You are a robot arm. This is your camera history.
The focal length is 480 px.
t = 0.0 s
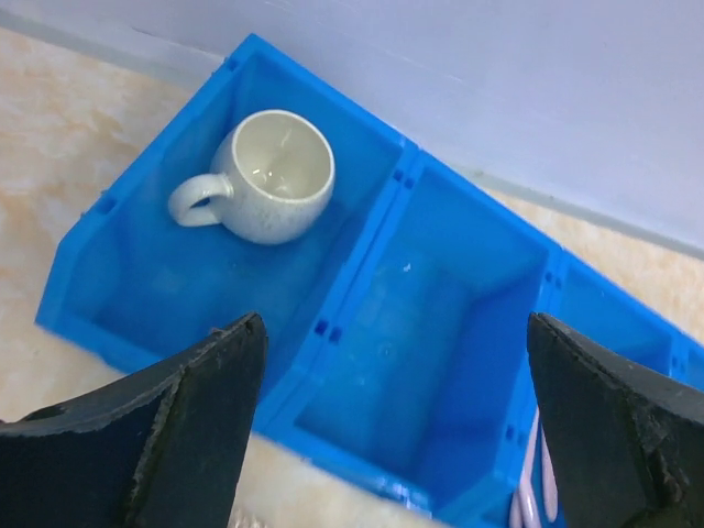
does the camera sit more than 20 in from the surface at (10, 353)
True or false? false
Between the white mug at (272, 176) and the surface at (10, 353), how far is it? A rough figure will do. 9 in
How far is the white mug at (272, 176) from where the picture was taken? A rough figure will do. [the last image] 16 in
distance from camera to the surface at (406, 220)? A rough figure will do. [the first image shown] 17 in
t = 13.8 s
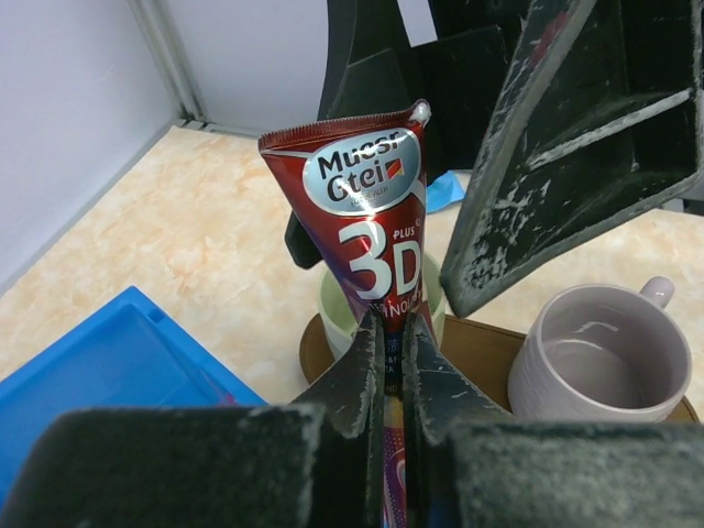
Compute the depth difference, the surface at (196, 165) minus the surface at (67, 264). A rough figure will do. 3 in
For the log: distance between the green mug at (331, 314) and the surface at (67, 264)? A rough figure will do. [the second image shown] 14 in
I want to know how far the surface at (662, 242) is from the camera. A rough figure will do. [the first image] 25 in
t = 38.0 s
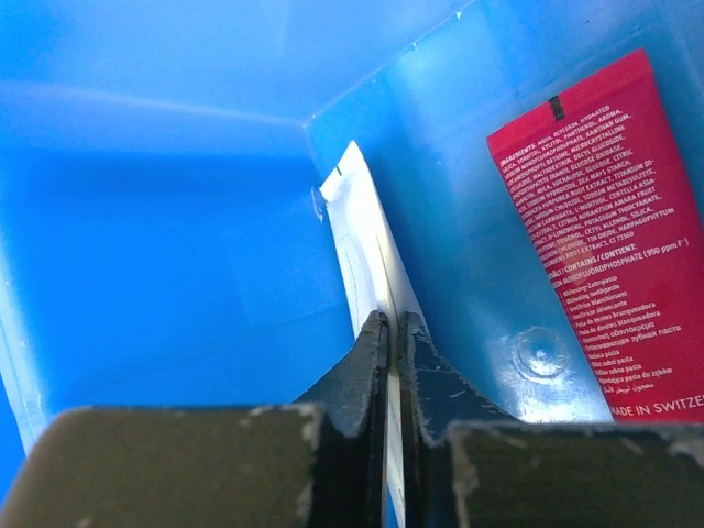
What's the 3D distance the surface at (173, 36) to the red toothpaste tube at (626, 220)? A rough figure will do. 5 in
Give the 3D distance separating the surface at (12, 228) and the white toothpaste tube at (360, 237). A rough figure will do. 4 in
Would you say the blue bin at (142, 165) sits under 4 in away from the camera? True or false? false
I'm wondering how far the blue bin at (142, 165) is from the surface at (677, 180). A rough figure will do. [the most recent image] 6 in
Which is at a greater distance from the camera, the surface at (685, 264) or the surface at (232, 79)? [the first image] the surface at (685, 264)
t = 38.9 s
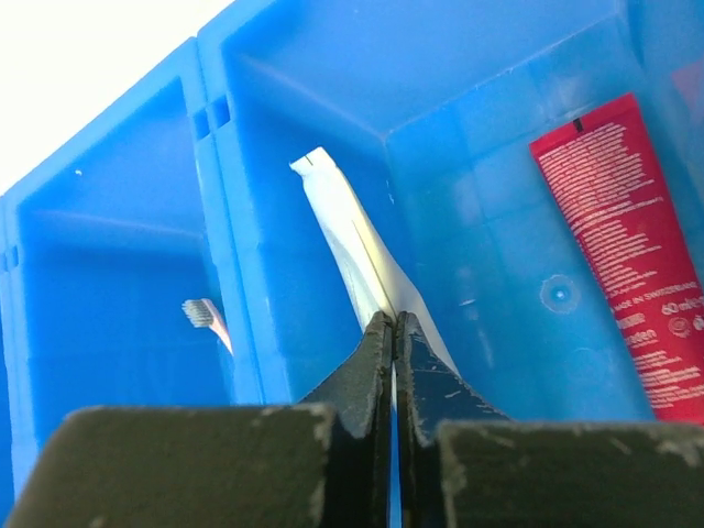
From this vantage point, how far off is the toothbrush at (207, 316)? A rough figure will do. 12 in
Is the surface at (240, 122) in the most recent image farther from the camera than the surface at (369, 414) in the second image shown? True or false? true
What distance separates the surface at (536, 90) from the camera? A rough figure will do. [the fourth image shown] 8 in
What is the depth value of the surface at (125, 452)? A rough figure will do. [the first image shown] 3 in
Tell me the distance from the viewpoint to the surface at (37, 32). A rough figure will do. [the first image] 17 in
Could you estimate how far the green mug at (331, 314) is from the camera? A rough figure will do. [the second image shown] 13 in
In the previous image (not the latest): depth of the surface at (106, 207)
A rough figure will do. 5 in
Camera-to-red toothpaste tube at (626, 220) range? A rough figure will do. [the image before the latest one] 4 in
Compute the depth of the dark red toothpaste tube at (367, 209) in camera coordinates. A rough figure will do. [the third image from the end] 5 in
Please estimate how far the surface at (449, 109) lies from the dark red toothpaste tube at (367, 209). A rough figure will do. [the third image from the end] 3 in
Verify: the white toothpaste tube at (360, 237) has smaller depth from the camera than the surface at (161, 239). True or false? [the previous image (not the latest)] false
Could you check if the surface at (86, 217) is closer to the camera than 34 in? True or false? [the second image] true
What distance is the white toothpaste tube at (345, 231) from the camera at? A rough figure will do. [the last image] 6 in
